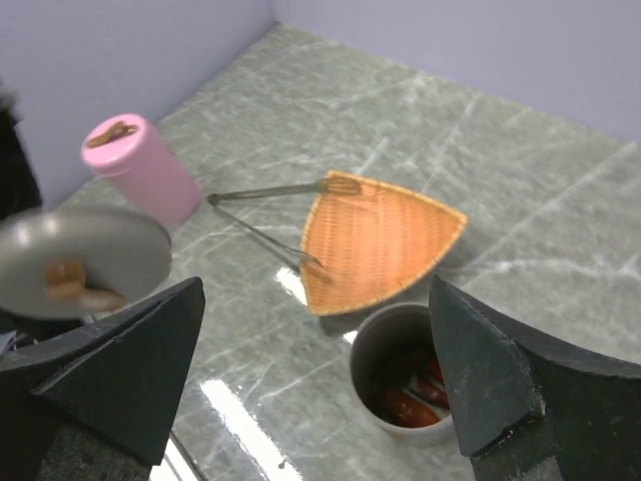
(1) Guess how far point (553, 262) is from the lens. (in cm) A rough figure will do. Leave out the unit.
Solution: 49
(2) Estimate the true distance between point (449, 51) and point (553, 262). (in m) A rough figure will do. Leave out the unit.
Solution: 0.40
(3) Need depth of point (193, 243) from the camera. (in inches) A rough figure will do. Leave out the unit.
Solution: 26
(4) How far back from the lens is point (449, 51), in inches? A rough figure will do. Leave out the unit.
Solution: 26
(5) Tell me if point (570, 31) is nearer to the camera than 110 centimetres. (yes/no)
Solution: Yes
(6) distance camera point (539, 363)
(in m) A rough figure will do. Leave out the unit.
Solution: 0.07
